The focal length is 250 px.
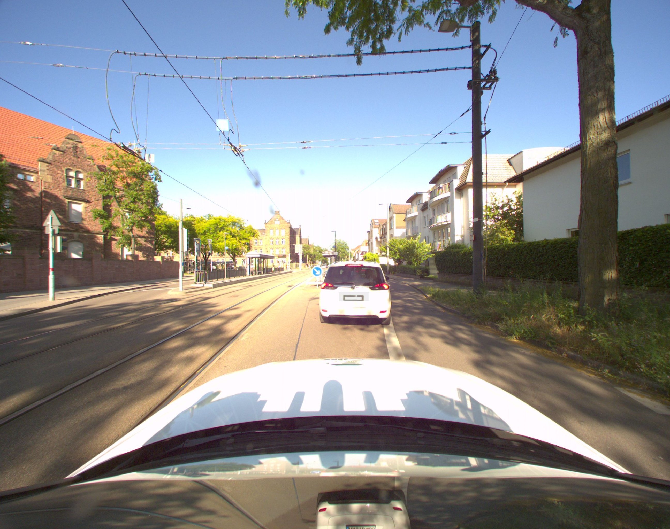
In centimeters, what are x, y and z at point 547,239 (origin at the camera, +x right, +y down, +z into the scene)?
(807, -91, 974)

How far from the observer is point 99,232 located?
106 ft

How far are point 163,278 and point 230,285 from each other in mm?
16352

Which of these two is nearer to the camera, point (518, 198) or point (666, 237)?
point (666, 237)

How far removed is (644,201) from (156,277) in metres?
38.8

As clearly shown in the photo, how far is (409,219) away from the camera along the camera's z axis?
39.3m

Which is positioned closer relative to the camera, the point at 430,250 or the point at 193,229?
the point at 430,250

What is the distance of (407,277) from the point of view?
1006 inches

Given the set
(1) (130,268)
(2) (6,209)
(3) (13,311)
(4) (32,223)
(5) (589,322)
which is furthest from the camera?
(4) (32,223)

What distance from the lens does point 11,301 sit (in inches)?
440

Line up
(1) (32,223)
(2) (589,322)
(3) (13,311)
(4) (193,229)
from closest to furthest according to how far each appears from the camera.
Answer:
1. (2) (589,322)
2. (3) (13,311)
3. (1) (32,223)
4. (4) (193,229)

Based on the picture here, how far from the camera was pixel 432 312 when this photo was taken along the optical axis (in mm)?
8018

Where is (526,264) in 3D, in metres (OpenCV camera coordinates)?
(7.74, 0.07, 10.37)

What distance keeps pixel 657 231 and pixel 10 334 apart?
16054 millimetres

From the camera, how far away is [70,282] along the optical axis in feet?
59.5

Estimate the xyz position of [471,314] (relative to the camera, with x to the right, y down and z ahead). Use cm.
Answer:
(360, 141, 686)

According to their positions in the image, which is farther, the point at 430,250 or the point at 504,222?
the point at 430,250

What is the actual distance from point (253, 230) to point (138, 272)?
34.1m

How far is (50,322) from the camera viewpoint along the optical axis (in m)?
7.37

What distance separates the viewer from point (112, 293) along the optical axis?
602 inches

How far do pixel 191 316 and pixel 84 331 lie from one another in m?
2.36

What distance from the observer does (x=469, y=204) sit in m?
23.4

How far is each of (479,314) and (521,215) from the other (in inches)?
646
